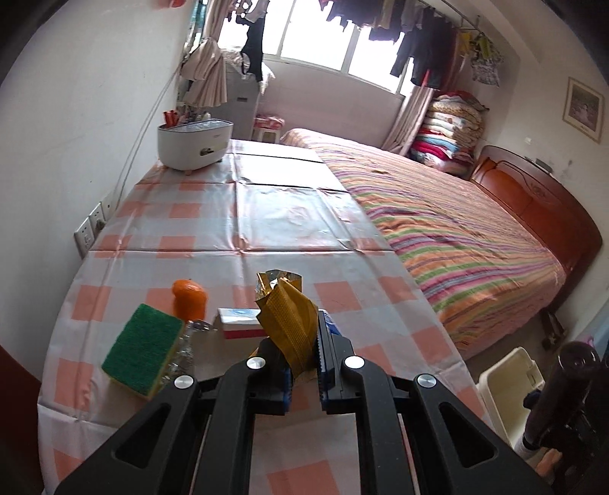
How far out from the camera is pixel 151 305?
0.750ft

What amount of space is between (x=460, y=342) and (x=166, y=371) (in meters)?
0.534

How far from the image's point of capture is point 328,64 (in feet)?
6.197

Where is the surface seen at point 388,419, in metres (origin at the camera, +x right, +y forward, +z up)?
(0.022, 0.048, -0.042)

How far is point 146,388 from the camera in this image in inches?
5.48

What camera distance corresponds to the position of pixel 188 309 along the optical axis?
0.706 ft

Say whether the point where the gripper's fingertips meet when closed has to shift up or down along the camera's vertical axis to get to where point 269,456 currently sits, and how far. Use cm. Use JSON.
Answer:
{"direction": "down", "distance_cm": 13.5}

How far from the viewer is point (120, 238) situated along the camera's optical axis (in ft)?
0.951

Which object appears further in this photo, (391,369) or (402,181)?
(402,181)

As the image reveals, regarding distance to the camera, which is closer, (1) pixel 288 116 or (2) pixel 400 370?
(2) pixel 400 370

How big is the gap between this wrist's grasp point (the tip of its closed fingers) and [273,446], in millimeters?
133

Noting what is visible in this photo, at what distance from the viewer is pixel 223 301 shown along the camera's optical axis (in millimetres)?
264

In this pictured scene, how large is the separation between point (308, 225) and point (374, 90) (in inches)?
105.52

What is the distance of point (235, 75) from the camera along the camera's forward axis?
1313 millimetres

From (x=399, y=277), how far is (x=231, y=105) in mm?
1897

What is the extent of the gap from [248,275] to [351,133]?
2.705 meters

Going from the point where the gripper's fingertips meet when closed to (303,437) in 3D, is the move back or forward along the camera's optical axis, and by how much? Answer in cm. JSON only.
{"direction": "forward", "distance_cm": 3.6}

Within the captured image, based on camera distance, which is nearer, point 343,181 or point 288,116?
point 343,181

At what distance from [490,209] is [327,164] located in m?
1.304

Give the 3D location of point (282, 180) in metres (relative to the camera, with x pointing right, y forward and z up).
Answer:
(-0.055, 0.579, 0.201)

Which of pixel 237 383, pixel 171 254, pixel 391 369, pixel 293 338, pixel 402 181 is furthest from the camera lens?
pixel 402 181

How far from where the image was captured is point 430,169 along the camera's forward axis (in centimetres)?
154.5

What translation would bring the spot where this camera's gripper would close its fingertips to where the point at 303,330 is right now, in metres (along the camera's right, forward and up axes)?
(0.000, -0.041, 0.007)

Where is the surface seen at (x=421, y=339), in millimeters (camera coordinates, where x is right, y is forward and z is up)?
(164, 284, -112)

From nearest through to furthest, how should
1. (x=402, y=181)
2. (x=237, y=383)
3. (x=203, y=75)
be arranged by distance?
(x=237, y=383) → (x=402, y=181) → (x=203, y=75)

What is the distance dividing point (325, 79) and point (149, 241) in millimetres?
2581

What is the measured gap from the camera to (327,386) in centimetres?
6.8
